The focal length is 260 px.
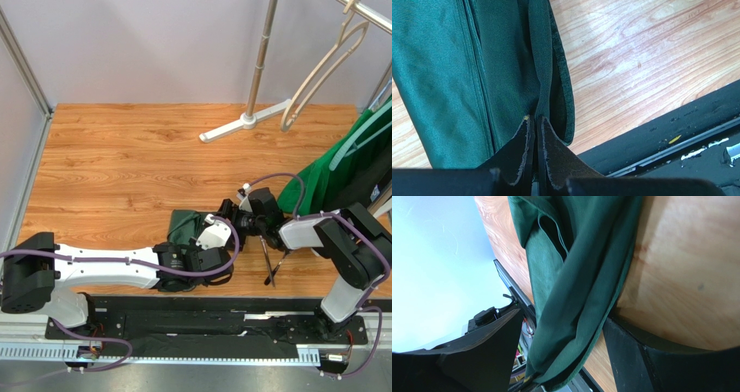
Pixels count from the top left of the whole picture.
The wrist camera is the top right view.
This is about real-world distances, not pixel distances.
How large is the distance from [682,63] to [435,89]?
8.03 inches

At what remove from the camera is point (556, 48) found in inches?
7.93

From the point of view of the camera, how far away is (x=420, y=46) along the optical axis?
20.2 cm

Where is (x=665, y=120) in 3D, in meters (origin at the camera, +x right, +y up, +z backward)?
(0.081, -0.018, -0.224)

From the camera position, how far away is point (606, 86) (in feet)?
0.711

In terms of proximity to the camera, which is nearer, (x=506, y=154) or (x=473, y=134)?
(x=506, y=154)

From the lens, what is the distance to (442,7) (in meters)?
0.198

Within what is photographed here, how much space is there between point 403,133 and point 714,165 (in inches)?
10.74

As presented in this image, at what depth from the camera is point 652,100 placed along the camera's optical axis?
0.220 m

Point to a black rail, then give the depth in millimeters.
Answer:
(698, 125), 225 millimeters

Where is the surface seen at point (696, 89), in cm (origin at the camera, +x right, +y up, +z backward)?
(10.4, 0.7, -21.9)

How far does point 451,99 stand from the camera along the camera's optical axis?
21.1cm

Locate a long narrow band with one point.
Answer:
[447,65]

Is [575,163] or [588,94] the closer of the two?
[575,163]

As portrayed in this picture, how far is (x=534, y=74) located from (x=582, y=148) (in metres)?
0.084

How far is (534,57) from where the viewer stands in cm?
18.3

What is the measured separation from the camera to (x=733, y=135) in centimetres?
22.5

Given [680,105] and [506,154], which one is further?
[680,105]

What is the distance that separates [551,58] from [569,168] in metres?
0.120
